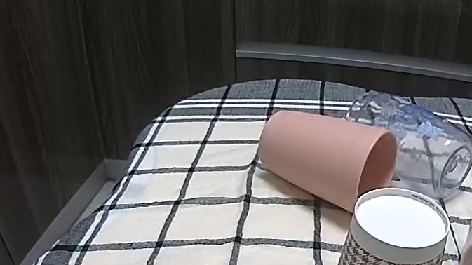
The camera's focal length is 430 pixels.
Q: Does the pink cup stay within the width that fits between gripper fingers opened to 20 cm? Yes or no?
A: yes
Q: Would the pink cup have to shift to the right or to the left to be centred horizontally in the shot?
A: left
